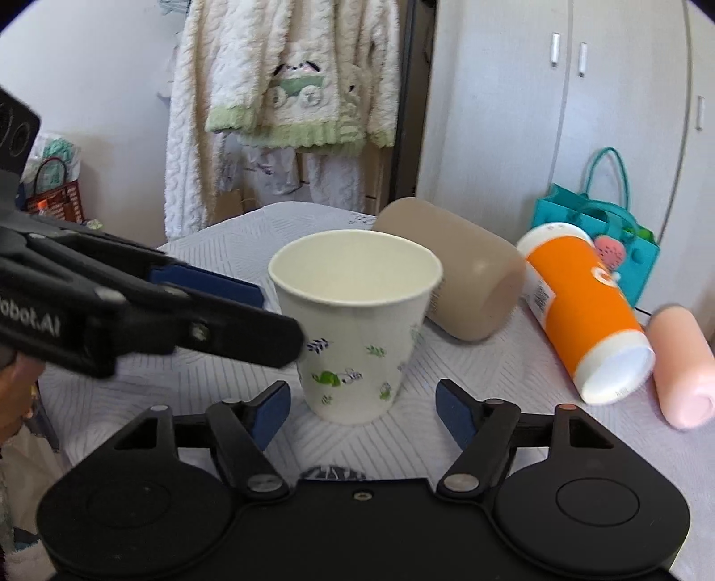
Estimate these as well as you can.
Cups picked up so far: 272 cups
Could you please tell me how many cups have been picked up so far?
272 cups

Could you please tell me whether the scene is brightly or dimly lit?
Brightly lit

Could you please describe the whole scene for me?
A white cup with small green designs stands on a light, textured tabletop, with black gripper parts in the foreground. Behind it, a tan, an orange and white, and a pink cup-like item lie on their sides beside a teal bag. Fluffy cream clothing hangs in the background, near pale cabinets.

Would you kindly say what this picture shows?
It shows a black gripper near an upright white cup on a table, with several other cup-like items lying behind it.

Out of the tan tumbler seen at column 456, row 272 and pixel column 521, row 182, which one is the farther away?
pixel column 521, row 182

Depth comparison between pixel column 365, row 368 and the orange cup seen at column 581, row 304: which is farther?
the orange cup seen at column 581, row 304

